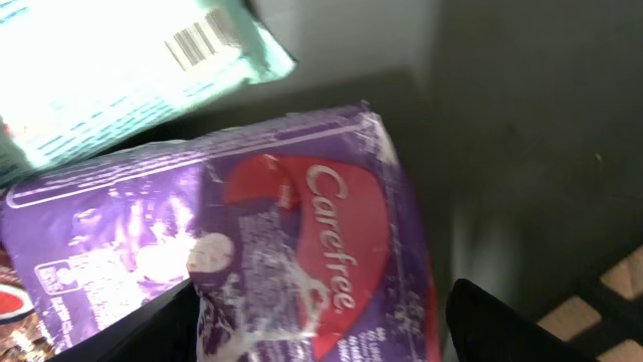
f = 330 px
(1) Need to move the gripper away from the teal packet — which way sideways should it go?
Solution: right
(2) What camera-frame translation would place the teal packet seen at (115, 63) exactly where the purple liner pack seen at (262, 209) is (left/right, up/down, forward/back)? In centimeters, please.
Solution: right by 4.8 cm / down by 4.4 cm / back by 1.1 cm
